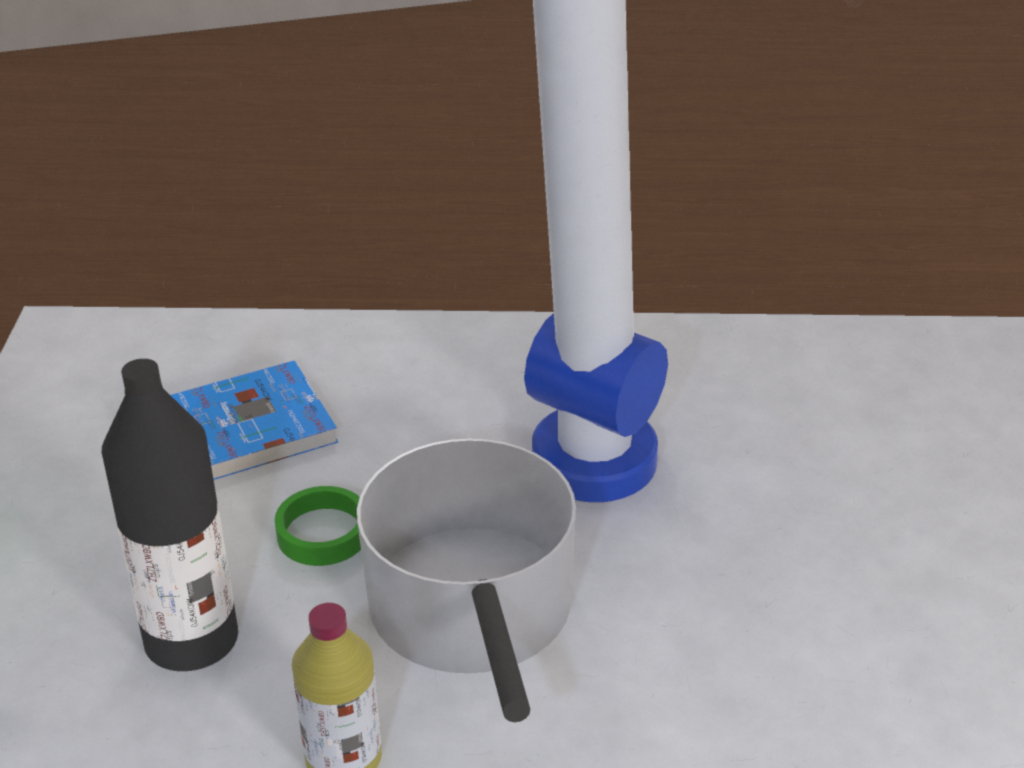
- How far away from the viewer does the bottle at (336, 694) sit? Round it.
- About 1.3 meters.
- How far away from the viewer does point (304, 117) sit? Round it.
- About 3.9 meters.
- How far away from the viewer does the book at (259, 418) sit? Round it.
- About 1.7 meters.
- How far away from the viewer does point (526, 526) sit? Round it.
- About 1.6 meters.
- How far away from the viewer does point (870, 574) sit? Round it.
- About 1.5 meters.
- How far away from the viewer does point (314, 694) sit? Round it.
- About 1.3 meters.
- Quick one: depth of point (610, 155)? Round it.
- Roughly 1.4 meters.
